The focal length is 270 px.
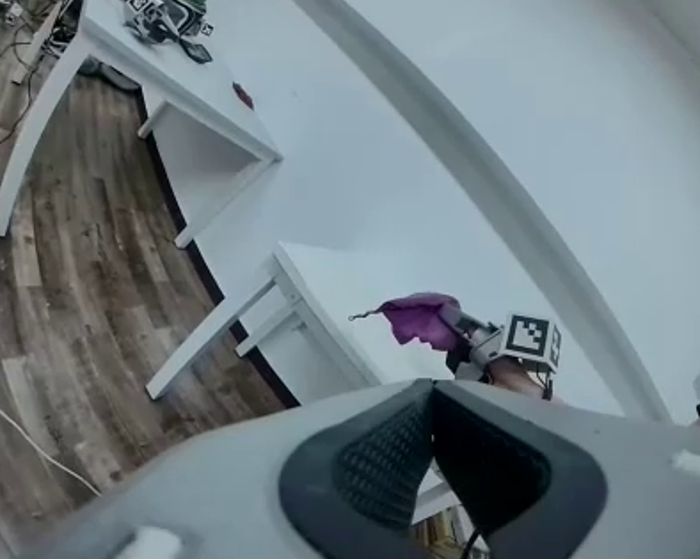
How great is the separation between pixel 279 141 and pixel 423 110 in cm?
71.0

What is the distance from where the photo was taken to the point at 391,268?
1133mm

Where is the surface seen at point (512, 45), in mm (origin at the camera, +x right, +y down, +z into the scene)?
(662, -1061, 784)

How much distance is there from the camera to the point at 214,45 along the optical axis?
53.56 inches

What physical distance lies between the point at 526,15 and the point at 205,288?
6.976 ft

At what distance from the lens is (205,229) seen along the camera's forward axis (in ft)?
4.529

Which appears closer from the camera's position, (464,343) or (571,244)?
(464,343)

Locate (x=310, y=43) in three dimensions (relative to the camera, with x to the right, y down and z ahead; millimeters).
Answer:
(-300, -1268, 1193)

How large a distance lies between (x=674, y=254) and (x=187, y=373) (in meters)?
2.107

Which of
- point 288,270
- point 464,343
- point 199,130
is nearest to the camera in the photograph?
point 464,343

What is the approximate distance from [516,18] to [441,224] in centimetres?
111.9

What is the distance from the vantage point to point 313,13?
3.883ft

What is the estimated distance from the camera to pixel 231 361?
1239 mm

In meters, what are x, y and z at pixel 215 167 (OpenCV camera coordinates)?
(-0.727, -0.560, 1.343)

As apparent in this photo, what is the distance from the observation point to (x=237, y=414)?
1075mm

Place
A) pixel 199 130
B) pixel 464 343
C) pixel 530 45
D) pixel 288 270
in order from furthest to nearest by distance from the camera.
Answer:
pixel 199 130 → pixel 530 45 → pixel 288 270 → pixel 464 343

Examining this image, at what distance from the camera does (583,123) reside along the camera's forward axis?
2.389ft

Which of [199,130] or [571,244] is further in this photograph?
[199,130]

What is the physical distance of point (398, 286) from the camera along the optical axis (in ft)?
3.704

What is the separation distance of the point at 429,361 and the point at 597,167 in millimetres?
1074

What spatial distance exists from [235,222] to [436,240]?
96.8 centimetres

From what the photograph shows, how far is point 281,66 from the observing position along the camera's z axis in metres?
1.236
